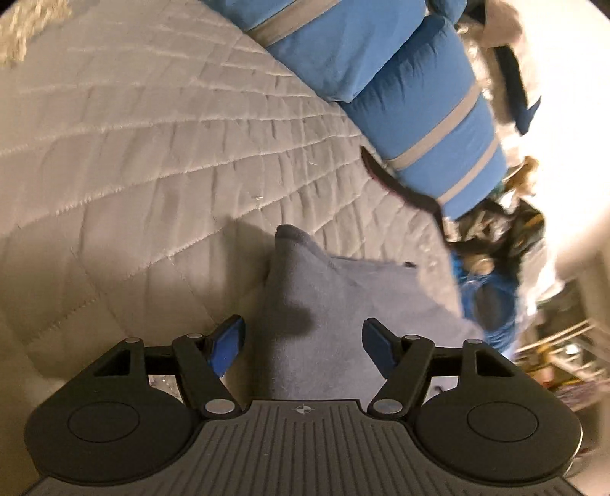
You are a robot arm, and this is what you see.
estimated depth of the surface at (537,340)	282.5 centimetres.
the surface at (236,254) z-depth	17.6 centimetres.
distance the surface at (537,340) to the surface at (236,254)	443.0 centimetres.
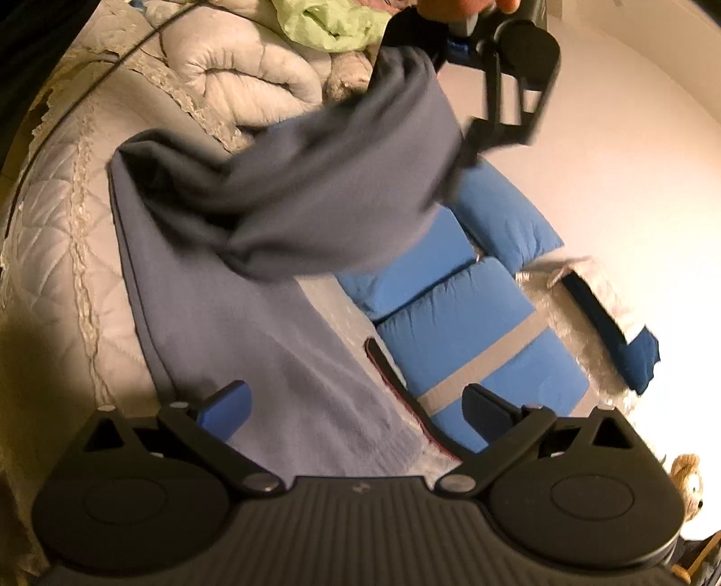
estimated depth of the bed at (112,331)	14.4 centimetres.
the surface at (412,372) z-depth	61.5 centimetres.
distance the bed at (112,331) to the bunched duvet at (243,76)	75.7 centimetres.
